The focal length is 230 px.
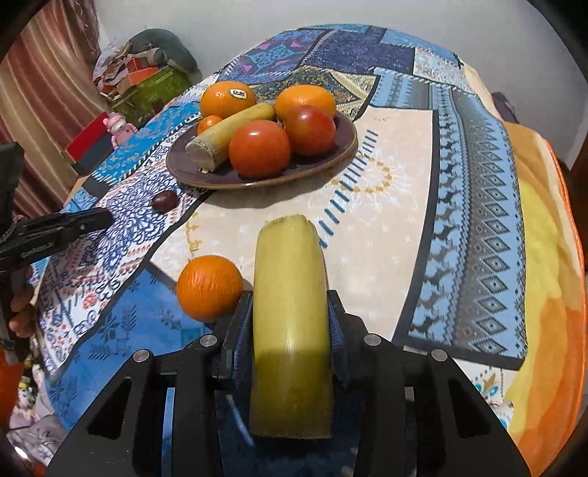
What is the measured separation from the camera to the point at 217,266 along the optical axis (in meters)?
0.108

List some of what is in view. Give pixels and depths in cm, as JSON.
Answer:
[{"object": "thick yellow-green cut stalk", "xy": [290, 312], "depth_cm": 9.3}, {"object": "loose mandarin", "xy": [208, 287], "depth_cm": 10.2}]

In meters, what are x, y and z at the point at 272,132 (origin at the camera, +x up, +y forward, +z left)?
(0.081, 0.151, 0.011)

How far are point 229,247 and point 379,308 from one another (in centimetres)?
10.1

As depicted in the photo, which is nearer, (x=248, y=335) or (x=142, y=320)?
(x=248, y=335)

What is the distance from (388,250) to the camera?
13.1 centimetres

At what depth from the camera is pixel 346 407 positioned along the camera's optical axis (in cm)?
8.6

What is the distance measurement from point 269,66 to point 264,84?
0.107 metres

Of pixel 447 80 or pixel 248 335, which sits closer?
pixel 248 335

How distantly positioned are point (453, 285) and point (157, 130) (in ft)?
1.528

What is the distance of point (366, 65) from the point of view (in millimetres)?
296

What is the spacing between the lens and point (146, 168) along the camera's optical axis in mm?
250

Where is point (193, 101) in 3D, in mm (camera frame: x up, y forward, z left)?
(313, 397, 207)

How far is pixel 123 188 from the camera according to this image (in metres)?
0.222

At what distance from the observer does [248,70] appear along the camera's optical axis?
1.299 feet

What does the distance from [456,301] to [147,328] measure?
18.6 centimetres

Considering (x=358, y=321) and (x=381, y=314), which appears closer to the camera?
(x=358, y=321)

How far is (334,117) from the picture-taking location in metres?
0.217
